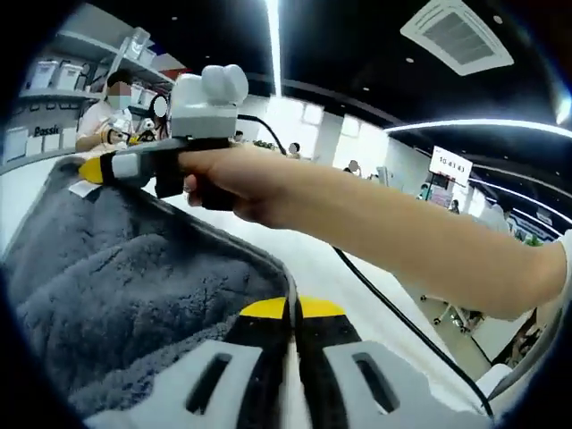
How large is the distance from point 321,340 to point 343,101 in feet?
17.224

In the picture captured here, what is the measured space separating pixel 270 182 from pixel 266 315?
7.8cm

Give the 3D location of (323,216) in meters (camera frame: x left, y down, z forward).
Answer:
(-0.021, 0.002, 0.114)

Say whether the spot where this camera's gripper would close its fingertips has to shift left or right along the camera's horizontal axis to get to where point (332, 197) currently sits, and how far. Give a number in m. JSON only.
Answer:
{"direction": "right", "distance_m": 0.028}

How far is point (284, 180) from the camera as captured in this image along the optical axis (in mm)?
115

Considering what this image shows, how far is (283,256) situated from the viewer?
19.3 cm

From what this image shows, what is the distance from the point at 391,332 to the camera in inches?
4.34

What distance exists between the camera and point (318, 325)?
0.076 metres

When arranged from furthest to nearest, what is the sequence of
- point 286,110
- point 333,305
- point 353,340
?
1. point 286,110
2. point 333,305
3. point 353,340

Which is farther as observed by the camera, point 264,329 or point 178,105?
point 178,105

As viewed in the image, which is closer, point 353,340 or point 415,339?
point 353,340

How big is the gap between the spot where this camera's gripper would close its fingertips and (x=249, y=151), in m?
0.099

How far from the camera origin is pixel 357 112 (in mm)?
4577

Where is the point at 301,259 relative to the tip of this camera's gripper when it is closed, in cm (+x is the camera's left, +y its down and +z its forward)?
(-1.5, -0.2, 7.2)

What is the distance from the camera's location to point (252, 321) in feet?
0.261

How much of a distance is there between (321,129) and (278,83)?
184.7 centimetres

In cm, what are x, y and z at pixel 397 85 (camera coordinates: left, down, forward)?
(-197.2, -235.5, 242.6)

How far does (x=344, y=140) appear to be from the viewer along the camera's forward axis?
507.4cm

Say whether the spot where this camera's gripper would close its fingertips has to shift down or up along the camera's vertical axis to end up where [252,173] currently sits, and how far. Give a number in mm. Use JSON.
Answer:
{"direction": "up", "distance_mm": 76}

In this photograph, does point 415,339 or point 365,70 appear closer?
point 415,339

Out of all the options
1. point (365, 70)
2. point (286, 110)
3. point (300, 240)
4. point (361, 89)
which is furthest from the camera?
point (286, 110)

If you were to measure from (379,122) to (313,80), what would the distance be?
241.7 cm

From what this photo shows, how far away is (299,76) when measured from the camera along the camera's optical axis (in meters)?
3.494

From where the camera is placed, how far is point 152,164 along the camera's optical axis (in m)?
0.127

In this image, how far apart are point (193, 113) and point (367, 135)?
19.447ft

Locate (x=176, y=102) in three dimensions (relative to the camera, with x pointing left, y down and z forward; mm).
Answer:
(95, -94, 117)

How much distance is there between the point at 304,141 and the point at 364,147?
1.820m
